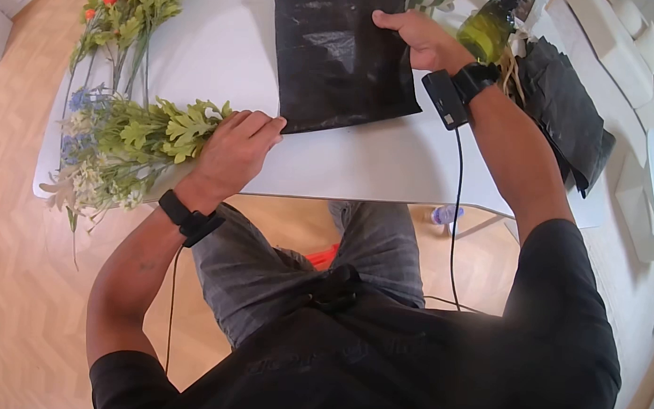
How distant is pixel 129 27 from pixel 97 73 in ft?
0.373

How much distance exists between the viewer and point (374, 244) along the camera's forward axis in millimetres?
559

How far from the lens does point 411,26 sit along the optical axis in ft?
1.007

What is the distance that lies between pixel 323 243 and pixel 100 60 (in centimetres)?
94.8

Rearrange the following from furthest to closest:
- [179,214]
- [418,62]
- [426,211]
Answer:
[426,211] > [418,62] > [179,214]

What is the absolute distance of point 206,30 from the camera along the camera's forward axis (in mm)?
415

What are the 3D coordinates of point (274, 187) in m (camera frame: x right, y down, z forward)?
(-0.067, -0.022, 0.364)

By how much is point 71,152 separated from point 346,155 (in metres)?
0.380

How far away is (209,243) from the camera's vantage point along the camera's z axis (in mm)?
547

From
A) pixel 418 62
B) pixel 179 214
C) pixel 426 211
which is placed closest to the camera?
pixel 179 214

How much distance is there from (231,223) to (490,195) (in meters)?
0.495

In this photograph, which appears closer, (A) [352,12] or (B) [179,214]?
(B) [179,214]

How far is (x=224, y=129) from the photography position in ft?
1.056

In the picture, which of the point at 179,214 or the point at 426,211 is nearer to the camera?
the point at 179,214

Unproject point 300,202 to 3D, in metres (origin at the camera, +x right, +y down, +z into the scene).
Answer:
(-0.102, -0.008, 1.124)

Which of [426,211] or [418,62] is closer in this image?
[418,62]

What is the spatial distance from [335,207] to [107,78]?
0.863m

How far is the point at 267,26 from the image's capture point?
0.419 meters

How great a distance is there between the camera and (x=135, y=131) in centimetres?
29.2

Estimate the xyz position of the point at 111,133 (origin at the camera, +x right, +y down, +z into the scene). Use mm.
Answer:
(-279, -87, 293)

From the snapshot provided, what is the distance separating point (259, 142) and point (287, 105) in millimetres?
113

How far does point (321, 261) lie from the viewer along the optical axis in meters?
0.936

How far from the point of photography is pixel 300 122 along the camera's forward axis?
14.66 inches
